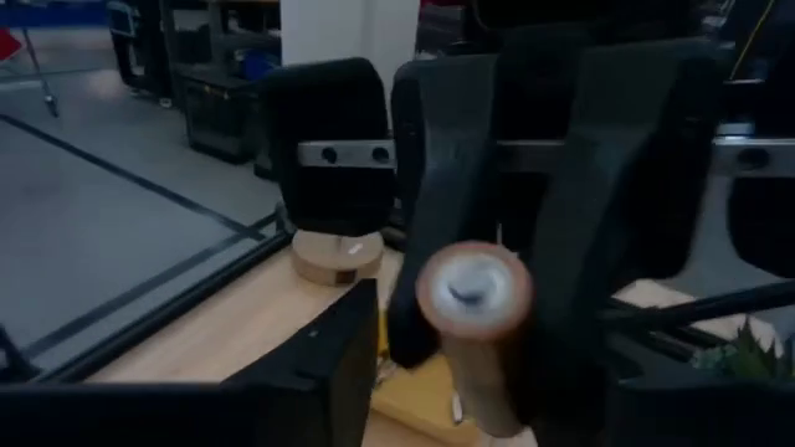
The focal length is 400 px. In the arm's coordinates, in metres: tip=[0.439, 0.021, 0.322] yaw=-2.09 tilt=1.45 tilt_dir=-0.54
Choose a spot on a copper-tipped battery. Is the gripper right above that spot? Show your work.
Copper-tipped battery: at (473, 283)
Spot straight below the gripper: (437, 297)
Offset right in the image ≈ -0.003 m
Offset up in the image ≈ -0.036 m (measured in the arm's xy plane; from this camera angle, the point appears above the landing spot)
Image right, in the arm's axes = (cos(yaw), sin(yaw)) = (cos(-2.09), sin(-2.09)) = (-0.496, -0.868)
Image up, in the arm's axes = (-sin(yaw), cos(yaw)) = (0.868, -0.496)
Move = offset right × image right + offset up × image up = -0.003 × (-0.496, -0.868) + (-0.036) × (0.868, -0.496) = (-0.030, 0.020) m
Goal = tip + move = (0.439, 0.021) + (-0.030, 0.020) = (0.409, 0.041) m
Distance to move = √((-0.030)² + 0.020²) = 0.036 m
Lined up (within 0.02 m)? 0.036 ≥ 0.02, so no
